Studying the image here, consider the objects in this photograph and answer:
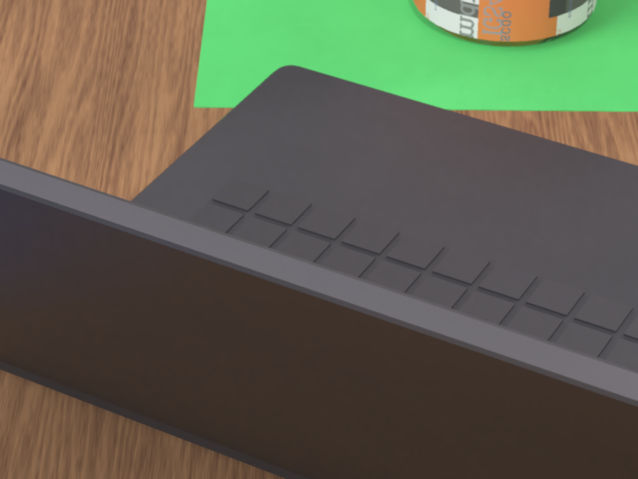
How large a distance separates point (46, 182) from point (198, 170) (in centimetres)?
30.2

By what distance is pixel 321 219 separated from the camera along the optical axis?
81.8 cm

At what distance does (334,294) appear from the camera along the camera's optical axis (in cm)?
51.2

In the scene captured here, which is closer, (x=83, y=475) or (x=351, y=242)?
(x=83, y=475)

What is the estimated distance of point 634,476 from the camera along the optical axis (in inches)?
21.01

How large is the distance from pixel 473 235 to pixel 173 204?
11.6cm

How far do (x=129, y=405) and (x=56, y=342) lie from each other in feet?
0.166

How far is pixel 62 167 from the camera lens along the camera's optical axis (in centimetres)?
87.1

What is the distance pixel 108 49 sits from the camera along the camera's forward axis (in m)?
0.947

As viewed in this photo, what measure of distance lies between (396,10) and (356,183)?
0.515 ft

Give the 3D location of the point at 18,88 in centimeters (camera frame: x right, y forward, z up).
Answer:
(-12.8, 92.0, 6.5)

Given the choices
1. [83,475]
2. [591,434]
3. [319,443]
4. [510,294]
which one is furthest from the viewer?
[510,294]

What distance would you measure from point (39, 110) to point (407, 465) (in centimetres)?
33.3

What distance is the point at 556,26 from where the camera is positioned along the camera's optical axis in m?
0.940

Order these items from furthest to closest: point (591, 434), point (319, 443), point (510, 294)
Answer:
point (510, 294) > point (319, 443) > point (591, 434)

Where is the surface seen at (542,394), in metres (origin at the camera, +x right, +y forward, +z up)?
(0.052, 0.505, -0.036)

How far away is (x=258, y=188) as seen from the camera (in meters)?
0.836

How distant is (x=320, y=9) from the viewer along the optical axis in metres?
0.974

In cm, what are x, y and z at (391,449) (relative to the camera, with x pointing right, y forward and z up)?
(2.1, 62.0, -6.0)

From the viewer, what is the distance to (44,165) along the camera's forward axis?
0.872m

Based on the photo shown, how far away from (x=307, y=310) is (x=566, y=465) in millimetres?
82

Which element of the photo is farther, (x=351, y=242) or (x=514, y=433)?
(x=351, y=242)
